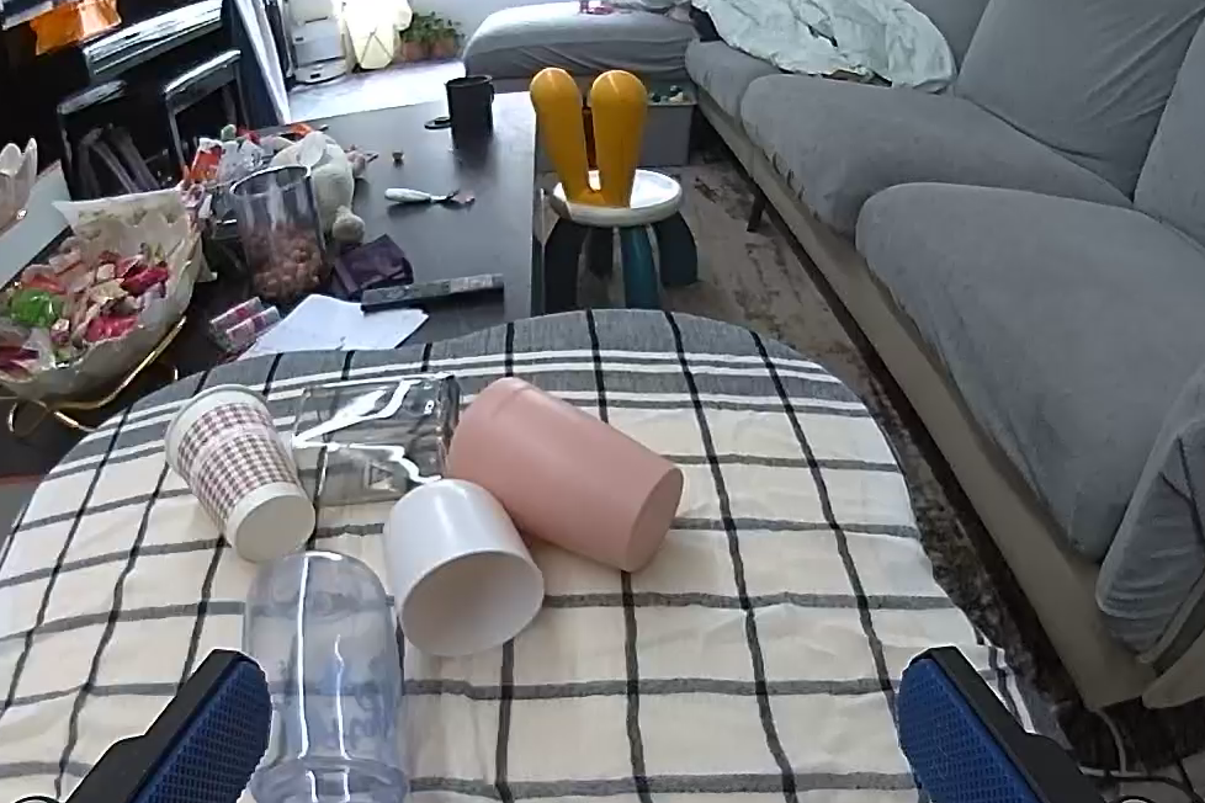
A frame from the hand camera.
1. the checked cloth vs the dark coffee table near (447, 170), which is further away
the dark coffee table
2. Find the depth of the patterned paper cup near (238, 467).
386 mm
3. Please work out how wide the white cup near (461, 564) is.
63 mm
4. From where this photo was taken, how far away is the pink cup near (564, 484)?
367 mm
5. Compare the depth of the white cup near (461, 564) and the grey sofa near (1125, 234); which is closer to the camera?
the white cup
